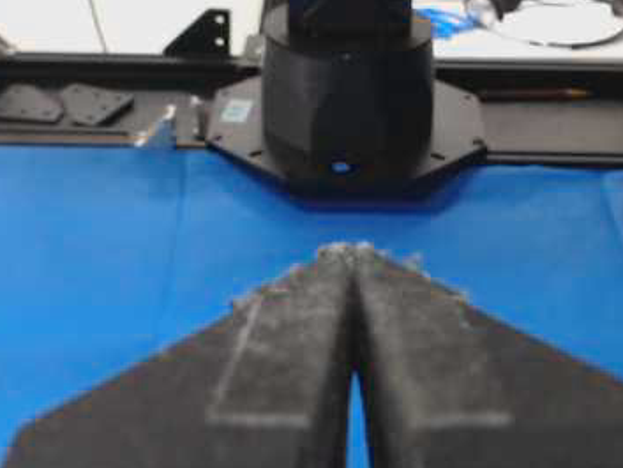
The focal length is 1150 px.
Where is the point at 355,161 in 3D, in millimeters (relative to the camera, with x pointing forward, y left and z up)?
(801, -31, 51)

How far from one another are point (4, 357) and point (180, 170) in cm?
23.3

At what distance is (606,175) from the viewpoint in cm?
81.5

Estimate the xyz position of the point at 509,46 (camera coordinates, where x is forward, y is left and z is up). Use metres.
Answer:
(1.084, -0.187, 0.177)

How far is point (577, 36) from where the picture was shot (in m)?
1.105

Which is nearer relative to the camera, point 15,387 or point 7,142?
point 15,387

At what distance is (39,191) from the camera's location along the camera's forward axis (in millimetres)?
799

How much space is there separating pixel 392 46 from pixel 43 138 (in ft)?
0.923

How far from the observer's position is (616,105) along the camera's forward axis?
926 millimetres

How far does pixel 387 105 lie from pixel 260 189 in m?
0.106

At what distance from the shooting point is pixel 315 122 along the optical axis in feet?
2.597

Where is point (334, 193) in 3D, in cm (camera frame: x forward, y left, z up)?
(78.4, -1.6, 2.8)

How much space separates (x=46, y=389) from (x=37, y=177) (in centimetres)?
24.7

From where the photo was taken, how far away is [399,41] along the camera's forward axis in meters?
0.779

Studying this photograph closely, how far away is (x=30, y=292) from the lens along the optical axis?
2.266 ft

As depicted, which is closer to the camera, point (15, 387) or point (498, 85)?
point (15, 387)

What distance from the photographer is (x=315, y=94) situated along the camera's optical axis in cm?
78.1

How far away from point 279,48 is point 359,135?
0.263 feet

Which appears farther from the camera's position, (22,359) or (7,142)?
(7,142)

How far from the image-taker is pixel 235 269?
710 mm

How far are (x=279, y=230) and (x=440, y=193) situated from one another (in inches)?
4.76
